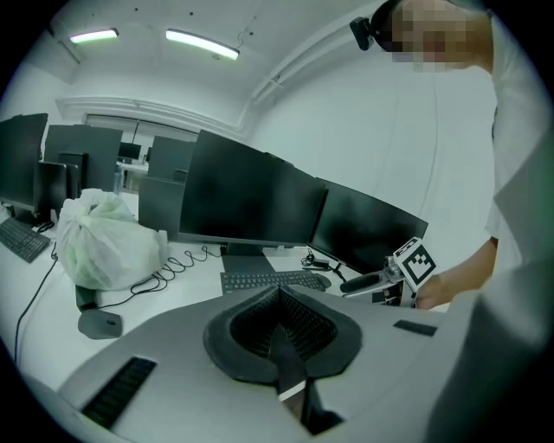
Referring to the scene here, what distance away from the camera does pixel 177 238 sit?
0.469 m

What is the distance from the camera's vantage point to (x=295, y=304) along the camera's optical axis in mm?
83

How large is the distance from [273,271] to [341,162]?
2.980 feet

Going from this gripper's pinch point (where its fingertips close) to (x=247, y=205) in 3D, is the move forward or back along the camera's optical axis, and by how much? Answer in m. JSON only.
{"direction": "forward", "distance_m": 0.315}

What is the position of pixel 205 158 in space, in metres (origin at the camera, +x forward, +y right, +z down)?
(0.318, -0.202, -0.175)

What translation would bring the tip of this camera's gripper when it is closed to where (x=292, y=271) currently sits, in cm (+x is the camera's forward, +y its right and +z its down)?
(44.5, 5.5, 16.9)

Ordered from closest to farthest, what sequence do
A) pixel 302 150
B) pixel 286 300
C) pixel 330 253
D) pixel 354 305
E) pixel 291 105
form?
pixel 354 305 → pixel 286 300 → pixel 330 253 → pixel 302 150 → pixel 291 105

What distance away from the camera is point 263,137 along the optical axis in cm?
221.5

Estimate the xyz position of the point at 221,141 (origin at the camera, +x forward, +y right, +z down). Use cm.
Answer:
(32.2, -16.2, -22.8)

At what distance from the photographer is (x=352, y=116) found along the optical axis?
81.3 centimetres

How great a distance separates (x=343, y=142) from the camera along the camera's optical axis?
2.906 ft

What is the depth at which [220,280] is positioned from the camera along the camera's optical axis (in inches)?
15.58

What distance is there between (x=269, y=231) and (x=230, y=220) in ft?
0.517

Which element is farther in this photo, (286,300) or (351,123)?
(351,123)

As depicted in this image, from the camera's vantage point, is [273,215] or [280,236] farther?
[280,236]

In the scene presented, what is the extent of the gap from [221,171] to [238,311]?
1.231 feet

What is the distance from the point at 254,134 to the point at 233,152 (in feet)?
9.831

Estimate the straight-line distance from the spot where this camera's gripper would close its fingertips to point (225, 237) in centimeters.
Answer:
36.0

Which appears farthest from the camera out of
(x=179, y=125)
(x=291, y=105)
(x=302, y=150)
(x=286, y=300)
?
(x=179, y=125)

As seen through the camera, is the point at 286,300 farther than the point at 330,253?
No

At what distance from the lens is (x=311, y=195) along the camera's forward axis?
21.89 inches

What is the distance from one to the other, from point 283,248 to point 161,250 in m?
0.607

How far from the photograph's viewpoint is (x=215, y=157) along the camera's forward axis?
12.98 inches

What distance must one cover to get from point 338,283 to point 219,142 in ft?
2.547

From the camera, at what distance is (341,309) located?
65 millimetres

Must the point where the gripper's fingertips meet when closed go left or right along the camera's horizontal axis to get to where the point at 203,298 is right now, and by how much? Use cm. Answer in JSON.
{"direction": "left", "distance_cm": 21.7}

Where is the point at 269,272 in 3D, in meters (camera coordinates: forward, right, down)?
(0.490, -0.033, 0.204)
